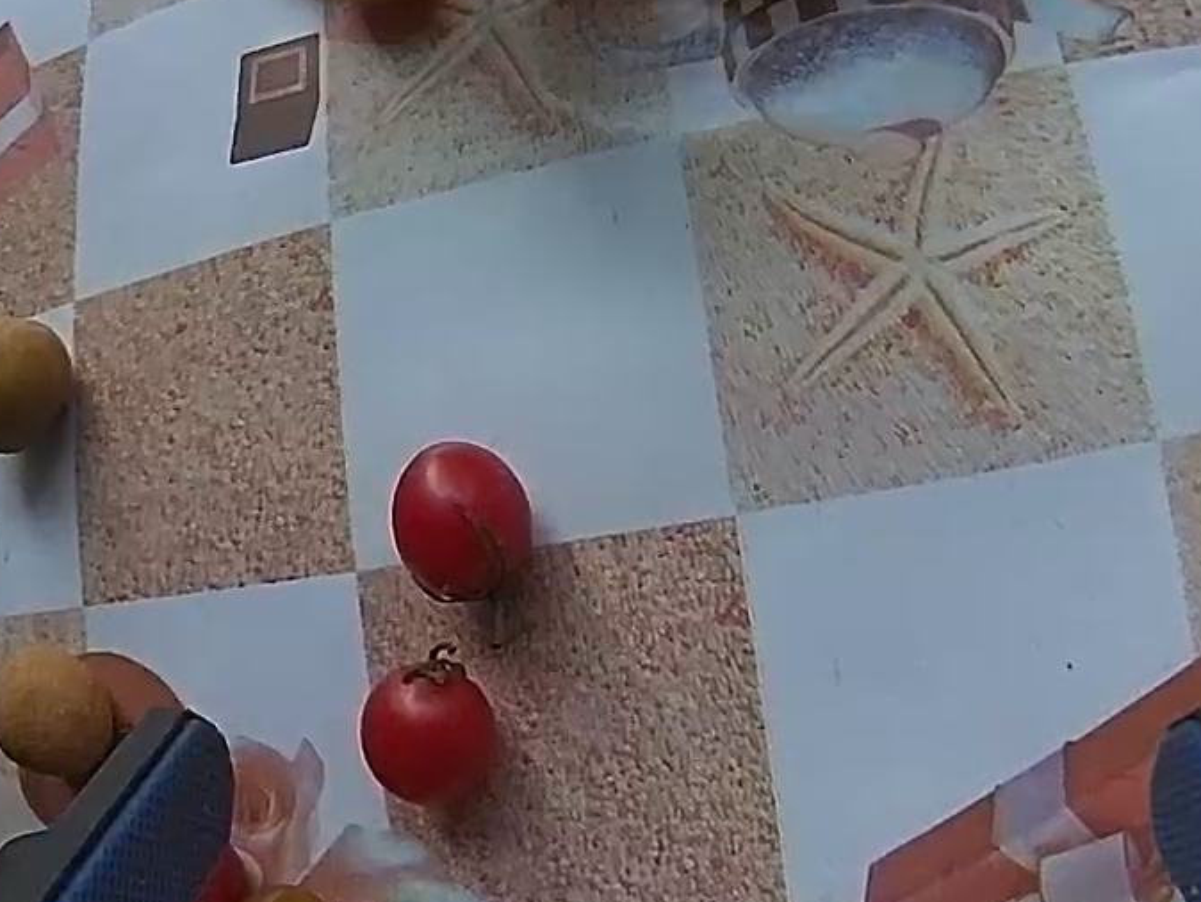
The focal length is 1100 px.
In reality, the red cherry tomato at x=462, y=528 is 2.2 cm wide.
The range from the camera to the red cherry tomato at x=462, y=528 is 16.4 cm.
